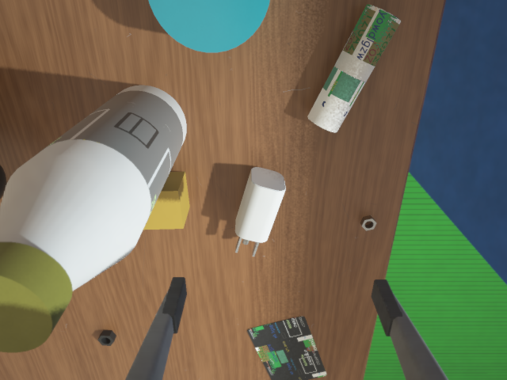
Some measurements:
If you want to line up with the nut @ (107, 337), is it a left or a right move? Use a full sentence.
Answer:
To line up with the nut @ (107, 337), the gripper must shift left.
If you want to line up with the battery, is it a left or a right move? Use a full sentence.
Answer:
To line up with the battery, the gripper must shift right.
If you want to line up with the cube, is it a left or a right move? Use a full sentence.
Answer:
To line up with the cube, the gripper must shift left.
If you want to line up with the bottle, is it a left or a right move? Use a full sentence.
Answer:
To line up with the bottle, the gripper must shift left.
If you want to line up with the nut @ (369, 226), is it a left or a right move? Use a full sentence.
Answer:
To line up with the nut @ (369, 226), the gripper must shift right.
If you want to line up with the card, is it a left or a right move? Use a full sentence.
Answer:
To line up with the card, the gripper must shift right.
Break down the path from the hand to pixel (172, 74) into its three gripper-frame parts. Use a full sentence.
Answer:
In the end effector's own frame, reaching pixel (172, 74) takes a move of 2.5 in to the left, 3.0 in up and 4.2 in forward.
